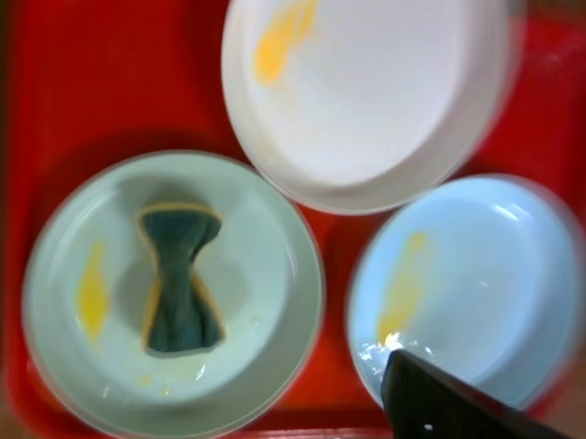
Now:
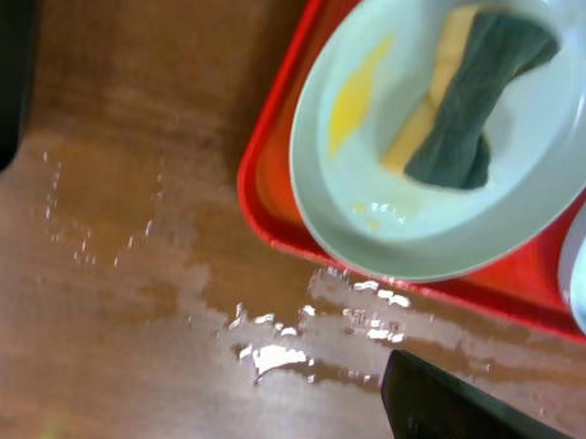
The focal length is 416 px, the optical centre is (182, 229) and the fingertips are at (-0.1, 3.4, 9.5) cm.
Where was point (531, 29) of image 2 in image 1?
[185, 219]
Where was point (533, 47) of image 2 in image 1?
[193, 232]
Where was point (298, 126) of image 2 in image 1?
[42, 333]
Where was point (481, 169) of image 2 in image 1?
[209, 329]
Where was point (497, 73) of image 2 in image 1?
[173, 259]
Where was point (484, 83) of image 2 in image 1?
[170, 267]
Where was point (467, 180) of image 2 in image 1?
[203, 340]
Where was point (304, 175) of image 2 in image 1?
[69, 373]
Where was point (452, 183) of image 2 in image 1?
[194, 345]
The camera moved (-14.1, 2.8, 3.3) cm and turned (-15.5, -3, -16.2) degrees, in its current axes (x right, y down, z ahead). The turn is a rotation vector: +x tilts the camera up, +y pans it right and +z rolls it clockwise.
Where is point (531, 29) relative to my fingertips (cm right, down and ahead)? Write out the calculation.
In image 1: (185, 219)
Lens distortion: small
Without the rotation = (185, 219) rotated by (15.5, 3, 16.2) degrees = (226, 109)
Disparity in x = 226 − 531 = -305 px
Pixels from centre = 226 − 182 = 44 px
Depth = (focal length × move right − pixels from centre × move ahead) / disparity = (416 × (-14.1) − 44 × 3.3) / (-305) = (-5865.6 − 145.2) / (-305) = -6010.8 / (-305) = 19.7 cm
Right of the camera ≈ 16.8 cm
Down from the camera ≈ -9.6 cm
Offset = (right, down, depth) − fingertips = (16.8, -9.6, 19.7) − (-0.1, 3.4, 9.5) = (16.9, -13.0, 10.2) cm
Would the fingertips close on that exact spot? no
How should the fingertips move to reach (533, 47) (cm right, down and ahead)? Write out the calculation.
In image 1: (193, 232)
Lens distortion: small
Without the rotation = (193, 232) rotated by (15.5, 3, 16.2) degrees = (230, 125)
Disparity in x = 230 − 533 = -303 px
Pixels from centre = 230 − 182 = 48 px
Depth = (focal length × move right − pixels from centre × move ahead) / disparity = (416 × (-14.1) − 48 × 3.3) / (-303) = (-5865.6 − 158.4) / (-303) = -6024 / (-303) = 19.9 cm
Right of the camera ≈ 17.0 cm
Down from the camera ≈ -8.8 cm
Offset = (right, down, depth) − fingertips = (17.0, -8.8, 19.9) − (-0.1, 3.4, 9.5) = (17.1, -12.2, 10.4) cm
Would the fingertips close on that exact spot? no
